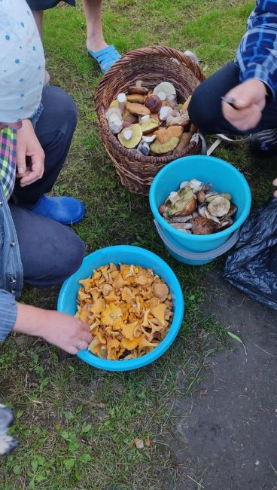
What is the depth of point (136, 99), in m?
1.850
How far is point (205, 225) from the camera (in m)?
1.544
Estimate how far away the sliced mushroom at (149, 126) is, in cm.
172.6
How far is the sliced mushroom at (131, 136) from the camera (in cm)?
170.4
